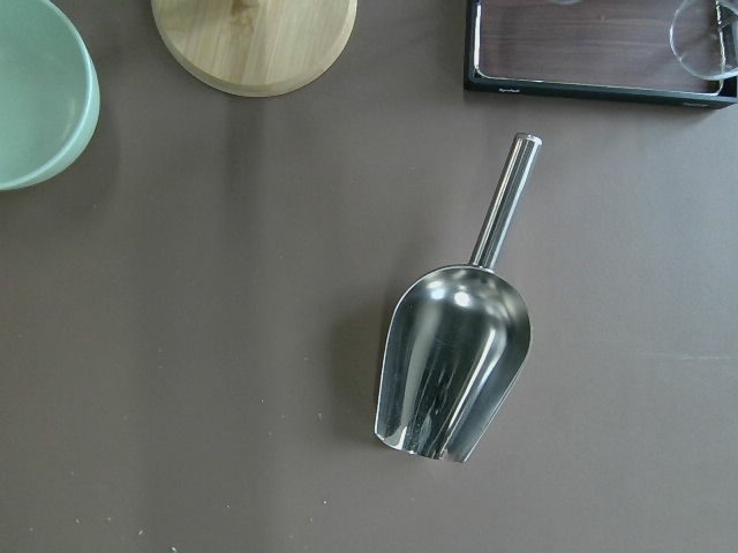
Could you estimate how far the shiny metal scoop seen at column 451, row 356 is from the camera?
37.6 centimetres.
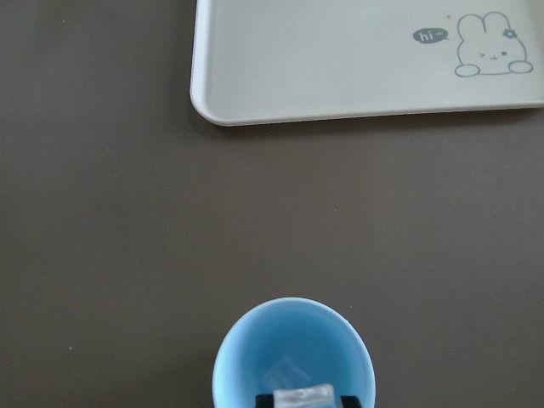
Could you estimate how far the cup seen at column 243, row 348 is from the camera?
21.8 centimetres.
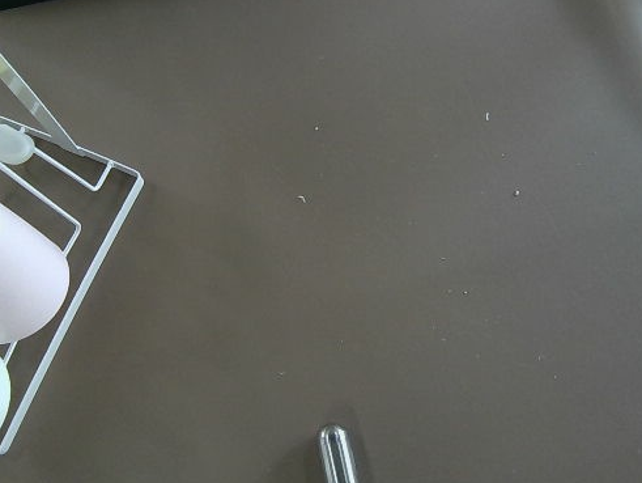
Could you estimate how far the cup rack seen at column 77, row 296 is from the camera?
45.7 centimetres.
